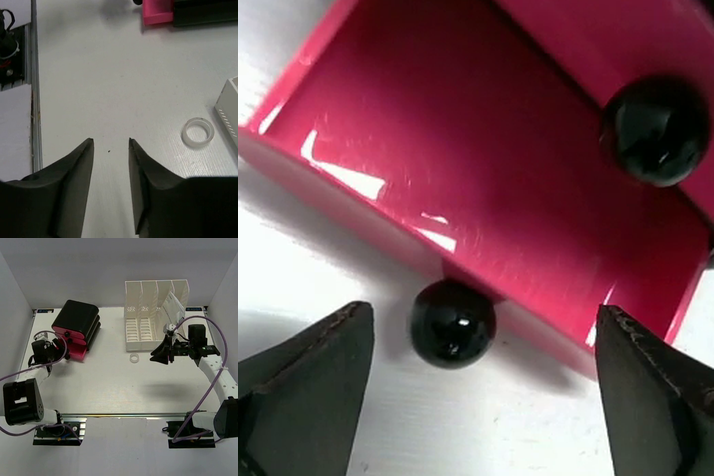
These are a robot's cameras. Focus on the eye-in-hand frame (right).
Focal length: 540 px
> Tell me the sideways offset of the single pulled-out pink drawer seen at (472, 154) relative to the end effector. Reply in plain English.
The side offset from the fingertips to the single pulled-out pink drawer seen at (472, 154) works out to 7 mm left.
> Given the gripper's current pointing direction, how far ahead of the fingertips is the single pulled-out pink drawer seen at (472, 154)? Reply in plain English.
Measured along the approach axis, the fingertips are short of the single pulled-out pink drawer seen at (472, 154) by 86 mm.
